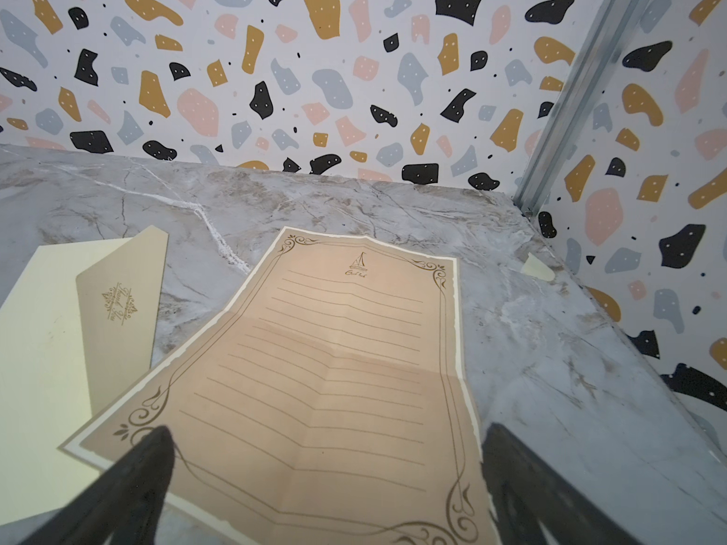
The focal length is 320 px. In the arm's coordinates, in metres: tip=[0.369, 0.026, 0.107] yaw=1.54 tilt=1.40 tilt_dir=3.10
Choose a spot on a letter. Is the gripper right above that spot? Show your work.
Letter: pixel (325, 372)
Where the gripper would land: (310, 544)
Offset right in the picture ≈ 0.006 m
Offset up in the picture ≈ 0.087 m
Picture right, in the arm's axes = (cos(yaw), sin(yaw)) = (cos(1.54), sin(1.54)) = (0.031, 1.000)
Picture up, in the arm's axes = (-sin(yaw), cos(yaw)) = (-1.000, 0.031)
Move = offset right × picture right + offset up × picture up = 0.006 × (0.031, 1.000) + 0.087 × (-1.000, 0.031) = (-0.087, 0.009) m
Target = tip + move = (0.369, 0.026) + (-0.087, 0.009) = (0.282, 0.035) m
Length of the move = √((-0.087)² + 0.009²) = 0.087 m
Lined up (within 0.02 m)? 0.087 ≥ 0.02, so no
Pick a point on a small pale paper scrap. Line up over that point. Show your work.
Small pale paper scrap: pixel (538, 268)
Where the gripper would land: (310, 544)
Offset right in the picture ≈ 0.231 m
Offset up in the picture ≈ 0.216 m
Picture right, in the arm's axes = (cos(yaw), sin(yaw)) = (cos(1.54), sin(1.54)) = (0.031, 1.000)
Picture up, in the arm's axes = (-sin(yaw), cos(yaw)) = (-1.000, 0.031)
Move = offset right × picture right + offset up × picture up = 0.231 × (0.031, 1.000) + 0.216 × (-1.000, 0.031) = (-0.209, 0.238) m
Target = tip + move = (0.369, 0.026) + (-0.209, 0.238) = (0.160, 0.264) m
Length of the move = √((-0.209)² + 0.238²) = 0.317 m
Already lined up (within 0.02 m)? 0.317 ≥ 0.02, so no
